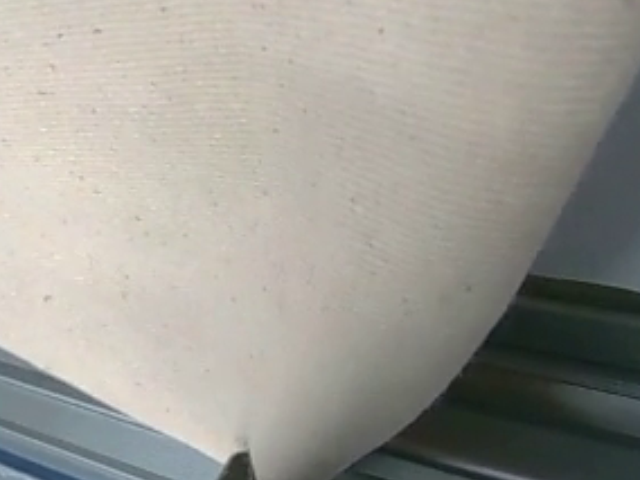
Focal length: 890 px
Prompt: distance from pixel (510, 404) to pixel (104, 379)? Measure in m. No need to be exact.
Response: Around 0.08 m.

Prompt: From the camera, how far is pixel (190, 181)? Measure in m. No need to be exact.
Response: Around 0.11 m.

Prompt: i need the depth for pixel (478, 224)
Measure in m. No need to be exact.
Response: Around 0.09 m.

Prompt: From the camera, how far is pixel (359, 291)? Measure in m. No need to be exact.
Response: Around 0.10 m.

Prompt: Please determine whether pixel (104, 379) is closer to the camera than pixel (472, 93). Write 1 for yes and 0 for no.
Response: 0

